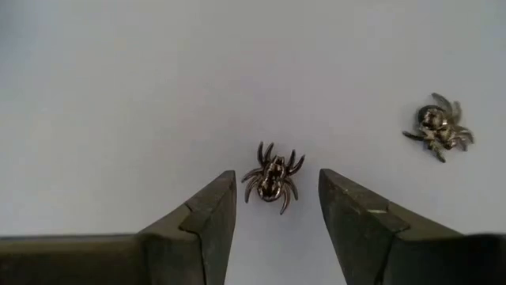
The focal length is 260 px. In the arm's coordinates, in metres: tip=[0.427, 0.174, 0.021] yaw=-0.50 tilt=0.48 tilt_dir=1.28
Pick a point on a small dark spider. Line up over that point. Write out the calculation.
Small dark spider: at (273, 184)
Going straight down, the gripper lands at: (277, 184)
Gap right in the image ≈ -0.002 m
Gap up in the image ≈ 0.000 m
Image right, in the arm's axes = (cos(yaw), sin(yaw)) = (cos(-0.50), sin(-0.50)) = (0.878, -0.479)
Image up, in the arm's axes = (-sin(yaw), cos(yaw)) = (0.479, 0.878)
Move = gap right × image right + gap up × image up = -0.002 × (0.878, -0.479) + 0.000 × (0.479, 0.878) = (-0.002, 0.001) m
Target = tip + move = (0.427, 0.174) + (-0.002, 0.001) = (0.425, 0.175) m
Distance to move = √((-0.002)² + 0.001²) = 0.002 m
Lined up already (within 0.02 m)? 0.002 < 0.02, so yes
